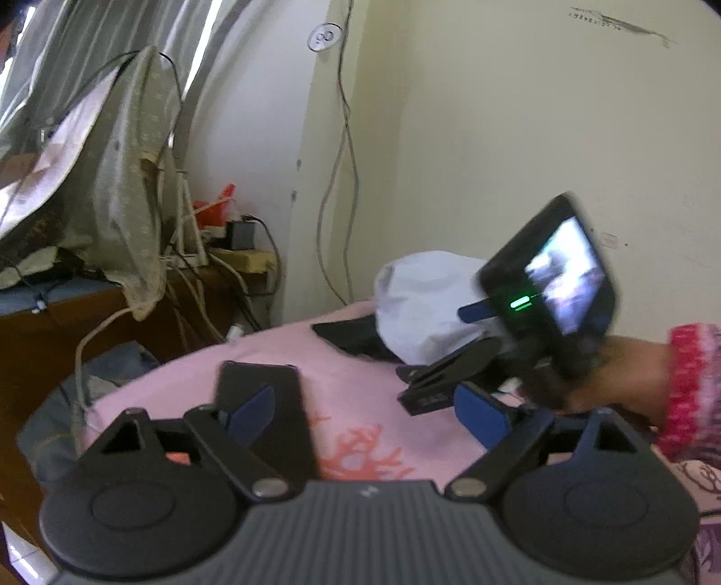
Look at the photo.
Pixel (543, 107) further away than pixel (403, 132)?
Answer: no
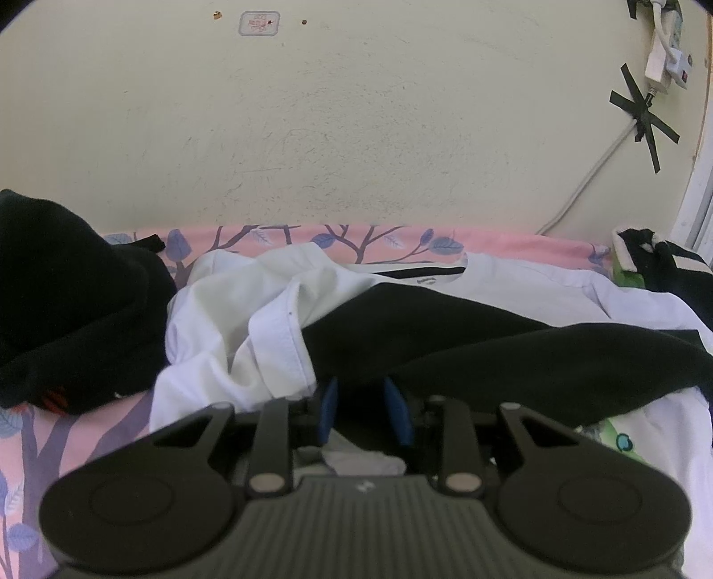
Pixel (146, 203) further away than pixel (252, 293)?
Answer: yes
